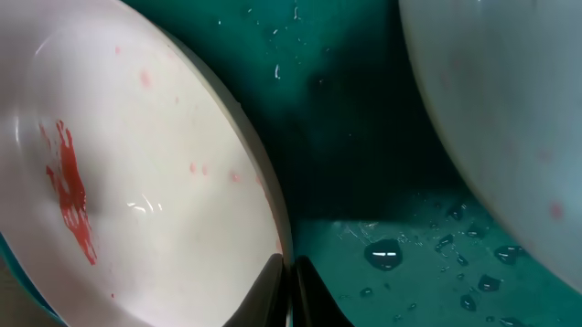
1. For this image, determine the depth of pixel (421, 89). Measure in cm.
8.6 centimeters or so.
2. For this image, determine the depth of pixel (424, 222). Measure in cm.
9.9 centimeters or so.
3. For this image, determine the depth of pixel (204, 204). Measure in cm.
11.8 centimeters or so.
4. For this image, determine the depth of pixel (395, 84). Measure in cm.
8.9 centimeters or so.
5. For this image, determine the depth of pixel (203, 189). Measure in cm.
11.5 centimeters or so.
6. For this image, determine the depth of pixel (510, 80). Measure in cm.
7.5 centimeters or so.
